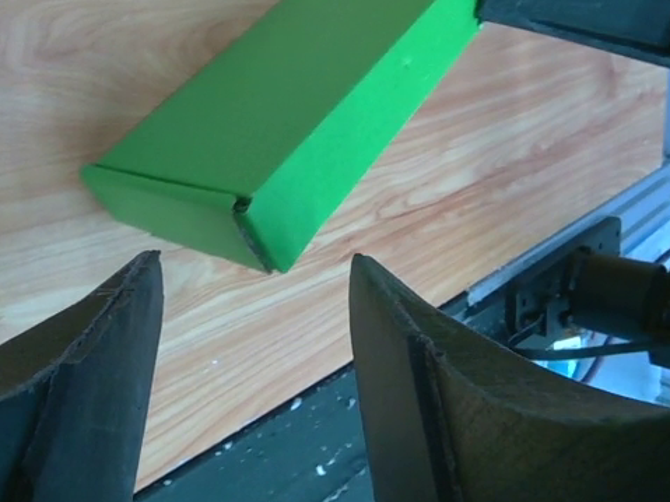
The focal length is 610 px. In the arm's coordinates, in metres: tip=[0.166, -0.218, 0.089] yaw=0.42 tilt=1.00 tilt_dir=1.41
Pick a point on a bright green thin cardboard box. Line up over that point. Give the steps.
Bright green thin cardboard box: pixel (242, 162)
Where the gripper would land: (97, 220)
Gap right in the image ≈ 0.011 m
Gap up in the image ≈ 0.024 m
Image right, in the arm's axes = (cos(yaw), sin(yaw)) = (cos(0.42), sin(0.42)) = (0.913, 0.408)
Image up, in the arm's axes = (-sin(yaw), cos(yaw)) = (-0.408, 0.913)
Move = gap right · image right + gap up · image up = 0.011 · (0.913, 0.408) + 0.024 · (-0.408, 0.913) = (0.000, 0.026) m
Goal = tip + move = (0.166, -0.218) + (0.000, 0.026) = (0.166, -0.192) m
Length of the move = √(0.000² + 0.026²) = 0.026 m
Lined up before the move (within 0.02 m)? 0.026 ≥ 0.02, so no
